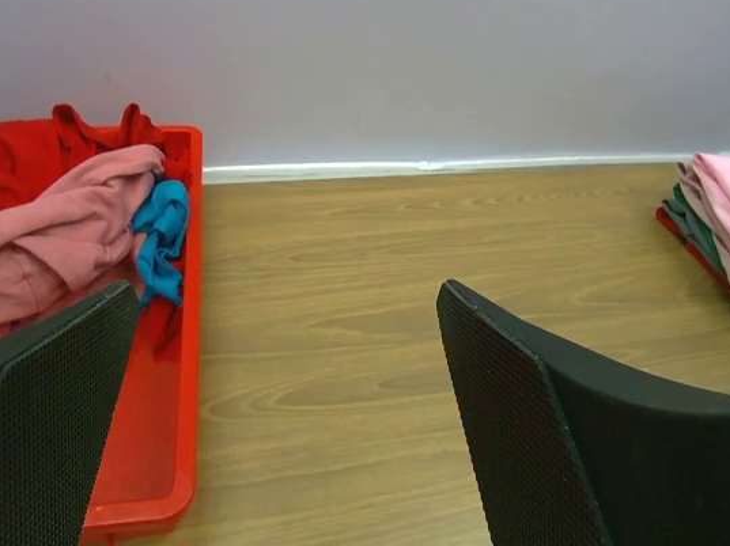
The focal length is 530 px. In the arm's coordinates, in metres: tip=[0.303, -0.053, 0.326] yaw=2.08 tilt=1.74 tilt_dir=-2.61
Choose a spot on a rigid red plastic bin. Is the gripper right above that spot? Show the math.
Rigid red plastic bin: at (144, 488)
Where the gripper would land: below the image
Error right in the image ≈ -0.092 m
Error up in the image ≈ 0.074 m
Image right, in the arm's axes = (cos(yaw), sin(yaw)) = (cos(2.08), sin(2.08)) = (-0.487, 0.873)
Image up, in the arm's axes = (-sin(yaw), cos(yaw)) = (-0.873, -0.487)
Move = error right * image right + error up * image up = -0.092 * (-0.487, 0.873) + 0.074 * (-0.873, -0.487) = (-0.020, -0.116) m
Goal = tip + move = (0.303, -0.053) + (-0.020, -0.116) = (0.283, -0.169) m
Distance to move = sqrt((-0.020)^2 + (-0.116)^2) = 0.118 m
Lined up (within 0.02 m)? 0.118 >= 0.02, so no
